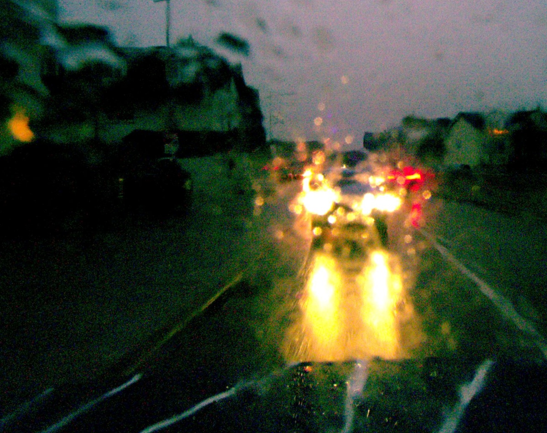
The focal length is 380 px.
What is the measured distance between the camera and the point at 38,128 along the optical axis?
16115 millimetres

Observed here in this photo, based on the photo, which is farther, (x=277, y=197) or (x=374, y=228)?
(x=277, y=197)

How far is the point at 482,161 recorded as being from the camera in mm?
47001

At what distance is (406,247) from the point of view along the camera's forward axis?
742 cm

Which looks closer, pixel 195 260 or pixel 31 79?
pixel 195 260

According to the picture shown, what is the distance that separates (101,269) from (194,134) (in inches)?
792

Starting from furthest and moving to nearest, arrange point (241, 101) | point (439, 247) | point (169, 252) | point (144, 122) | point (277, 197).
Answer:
point (241, 101)
point (144, 122)
point (277, 197)
point (169, 252)
point (439, 247)

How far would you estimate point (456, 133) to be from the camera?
172 ft

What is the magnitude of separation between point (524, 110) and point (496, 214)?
39317 mm

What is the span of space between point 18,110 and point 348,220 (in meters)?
13.0

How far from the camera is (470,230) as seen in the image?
344 inches

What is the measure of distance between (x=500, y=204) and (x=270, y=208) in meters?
9.11

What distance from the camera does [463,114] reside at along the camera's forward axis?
49587 mm

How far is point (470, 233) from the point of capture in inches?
328

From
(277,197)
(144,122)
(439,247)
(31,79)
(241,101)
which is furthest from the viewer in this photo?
(241,101)

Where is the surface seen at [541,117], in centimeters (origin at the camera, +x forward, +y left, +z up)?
(3836, -3224, 1165)

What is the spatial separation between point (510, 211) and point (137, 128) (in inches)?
915

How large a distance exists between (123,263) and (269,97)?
29.4m

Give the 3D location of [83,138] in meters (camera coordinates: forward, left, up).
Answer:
(27.03, 11.56, 5.13)

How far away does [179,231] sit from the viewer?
10565mm

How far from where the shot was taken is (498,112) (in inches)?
1807

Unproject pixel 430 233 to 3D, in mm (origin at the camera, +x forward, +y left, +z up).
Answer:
(8744, -3888, -464)

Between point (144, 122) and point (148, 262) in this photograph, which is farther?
point (144, 122)
